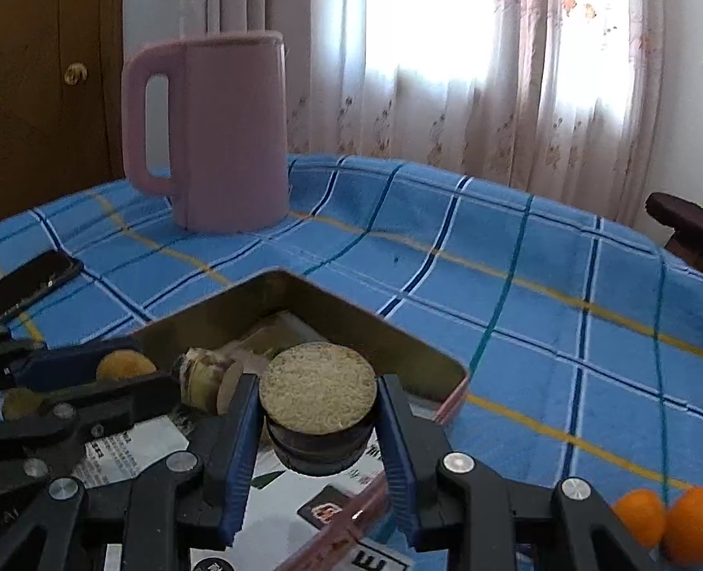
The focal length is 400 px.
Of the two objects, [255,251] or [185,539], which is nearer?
[185,539]

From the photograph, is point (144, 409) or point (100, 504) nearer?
point (100, 504)

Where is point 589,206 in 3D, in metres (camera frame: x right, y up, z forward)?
(1.234, 0.399, 1.775)

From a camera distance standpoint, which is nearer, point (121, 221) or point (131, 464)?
point (131, 464)

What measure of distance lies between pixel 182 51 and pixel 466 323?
0.36 m

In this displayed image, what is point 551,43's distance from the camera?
118.6cm

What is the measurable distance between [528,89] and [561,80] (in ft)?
0.81

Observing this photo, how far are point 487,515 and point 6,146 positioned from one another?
3.717 ft

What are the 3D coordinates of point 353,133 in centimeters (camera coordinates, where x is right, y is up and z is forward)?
(1.2, 42.3, 106.6)

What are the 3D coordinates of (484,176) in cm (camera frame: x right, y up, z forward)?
(48.2, 38.8, 134.9)

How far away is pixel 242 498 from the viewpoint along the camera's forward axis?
0.255 ft

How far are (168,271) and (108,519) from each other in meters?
0.30

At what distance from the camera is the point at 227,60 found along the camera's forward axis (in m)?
0.33

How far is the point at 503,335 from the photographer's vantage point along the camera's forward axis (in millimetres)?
289

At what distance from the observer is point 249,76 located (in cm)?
34.7

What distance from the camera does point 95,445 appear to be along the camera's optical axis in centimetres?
17.3

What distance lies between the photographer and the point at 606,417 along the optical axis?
0.709 ft

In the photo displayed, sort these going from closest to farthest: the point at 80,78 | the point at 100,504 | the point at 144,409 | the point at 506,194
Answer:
the point at 100,504
the point at 144,409
the point at 506,194
the point at 80,78

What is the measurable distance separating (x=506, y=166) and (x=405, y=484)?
56.42 inches

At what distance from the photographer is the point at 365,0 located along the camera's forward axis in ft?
2.88

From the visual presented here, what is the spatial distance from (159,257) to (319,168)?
0.23 m

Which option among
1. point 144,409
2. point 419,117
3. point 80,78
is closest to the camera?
point 144,409

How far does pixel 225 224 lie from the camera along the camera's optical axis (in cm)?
41.0
